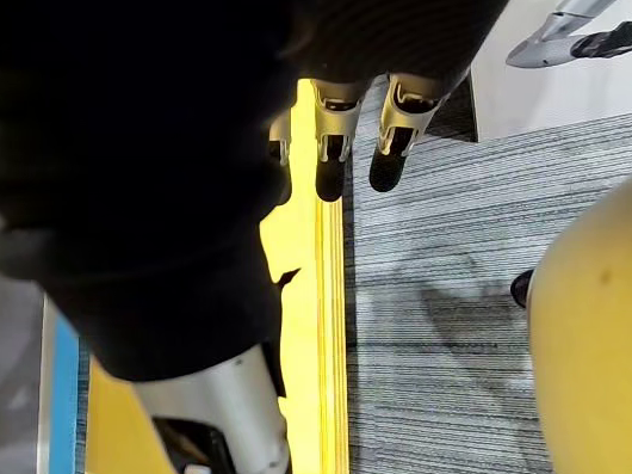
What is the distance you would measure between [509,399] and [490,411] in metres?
0.029

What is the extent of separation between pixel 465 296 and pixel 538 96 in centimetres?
25.3

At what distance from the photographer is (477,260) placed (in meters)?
0.491

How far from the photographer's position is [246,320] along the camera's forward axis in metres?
0.065

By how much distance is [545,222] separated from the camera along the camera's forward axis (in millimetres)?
462

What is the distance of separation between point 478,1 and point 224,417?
0.271ft

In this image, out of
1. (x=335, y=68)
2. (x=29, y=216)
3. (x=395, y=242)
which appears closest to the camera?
(x=29, y=216)

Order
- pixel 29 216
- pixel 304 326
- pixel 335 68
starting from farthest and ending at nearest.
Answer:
pixel 304 326, pixel 335 68, pixel 29 216

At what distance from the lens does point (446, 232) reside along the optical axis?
0.513m

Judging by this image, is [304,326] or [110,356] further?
[304,326]

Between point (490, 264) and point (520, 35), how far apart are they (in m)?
0.277

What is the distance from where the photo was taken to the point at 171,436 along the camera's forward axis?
6.3 cm

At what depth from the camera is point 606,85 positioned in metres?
0.377

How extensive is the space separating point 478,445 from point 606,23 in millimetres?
469

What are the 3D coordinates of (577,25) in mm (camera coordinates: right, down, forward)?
(205, -165, 291)

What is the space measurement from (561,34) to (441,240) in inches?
10.76

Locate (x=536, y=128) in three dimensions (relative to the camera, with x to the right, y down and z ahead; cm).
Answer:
(27.9, -13.7, 46.9)

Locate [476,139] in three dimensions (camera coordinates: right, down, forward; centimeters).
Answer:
(21.9, -13.3, 50.3)

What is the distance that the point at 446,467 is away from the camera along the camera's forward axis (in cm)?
47.0

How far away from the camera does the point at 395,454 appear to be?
50.0 centimetres

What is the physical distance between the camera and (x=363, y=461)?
0.517 meters

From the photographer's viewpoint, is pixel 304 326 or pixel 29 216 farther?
pixel 304 326

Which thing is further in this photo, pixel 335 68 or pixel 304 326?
pixel 304 326
